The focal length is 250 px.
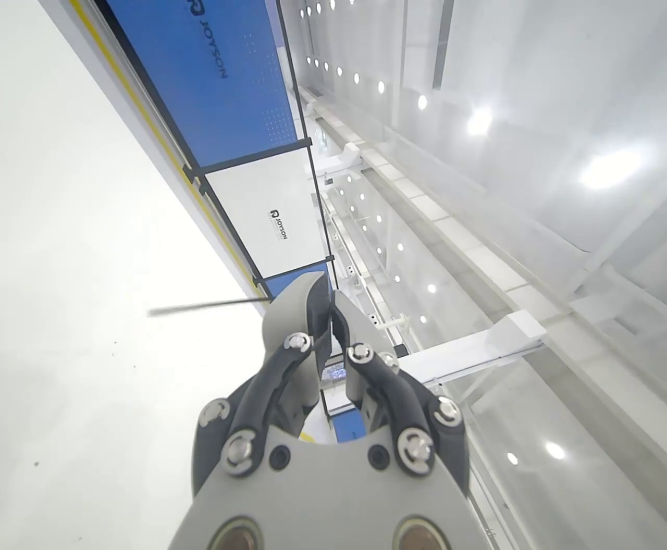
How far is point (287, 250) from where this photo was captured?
236.9cm

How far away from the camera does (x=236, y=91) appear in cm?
172.2

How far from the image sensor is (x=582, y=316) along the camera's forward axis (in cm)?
249.6

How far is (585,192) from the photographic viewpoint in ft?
7.630

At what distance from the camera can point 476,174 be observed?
11.744ft

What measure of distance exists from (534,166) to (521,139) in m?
0.400

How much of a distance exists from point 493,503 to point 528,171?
17.717 ft

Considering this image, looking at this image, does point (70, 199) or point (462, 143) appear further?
point (462, 143)

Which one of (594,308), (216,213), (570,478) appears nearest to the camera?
(216,213)

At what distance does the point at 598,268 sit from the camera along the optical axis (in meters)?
2.334

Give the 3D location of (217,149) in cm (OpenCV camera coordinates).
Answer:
(-92.7, -117.2, 194.9)

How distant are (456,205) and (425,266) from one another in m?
1.307

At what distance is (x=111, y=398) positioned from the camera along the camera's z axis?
0.186 meters

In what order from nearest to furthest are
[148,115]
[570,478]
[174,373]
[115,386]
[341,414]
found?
1. [115,386]
2. [174,373]
3. [148,115]
4. [570,478]
5. [341,414]

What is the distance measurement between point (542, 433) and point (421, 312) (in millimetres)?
2736

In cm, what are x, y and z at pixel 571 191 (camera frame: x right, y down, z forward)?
(259.8, -106.7, 245.3)

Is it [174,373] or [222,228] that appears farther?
[222,228]

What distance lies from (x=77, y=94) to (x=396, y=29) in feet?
25.061

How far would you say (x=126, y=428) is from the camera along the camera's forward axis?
0.190m

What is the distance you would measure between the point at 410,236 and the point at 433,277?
1.049 m

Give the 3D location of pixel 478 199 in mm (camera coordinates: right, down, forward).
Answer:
(2289, -1392, 3589)

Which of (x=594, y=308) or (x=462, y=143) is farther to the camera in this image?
(x=462, y=143)

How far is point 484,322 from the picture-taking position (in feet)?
12.343
